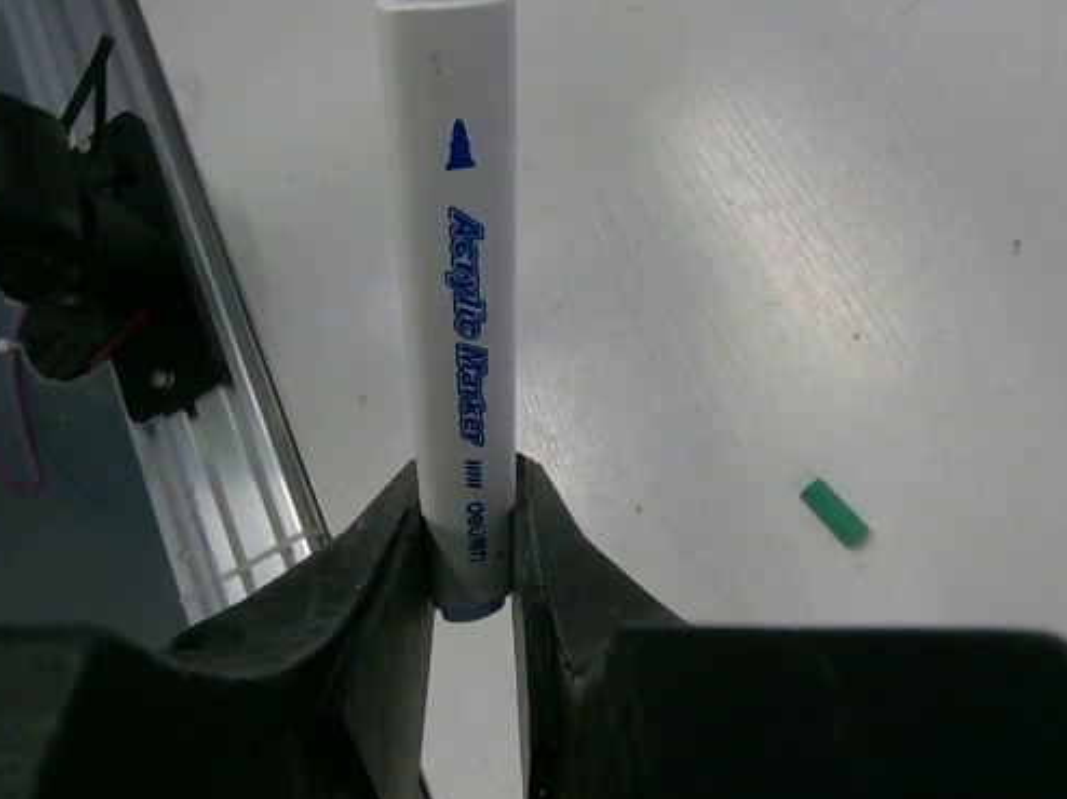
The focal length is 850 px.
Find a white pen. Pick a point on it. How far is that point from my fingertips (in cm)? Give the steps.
Where the fingertips would meet: pixel (474, 479), depth ≈ 14.9 cm
White pen: pixel (448, 16), depth ≈ 7.3 cm
Forward = object depth - fingertip depth = 7.3 - 14.9 = -7.6 cm
Right of the fingertips ≈ 0.0 cm
Down from the fingertips ≈ -4.9 cm
Straight-line distance = √(forward² + right² + down²) = √((-7.6)² + 0.0² + (-4.9)²) = 9.0 cm
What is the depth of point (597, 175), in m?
0.44
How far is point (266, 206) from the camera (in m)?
0.51
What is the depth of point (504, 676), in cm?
41.6
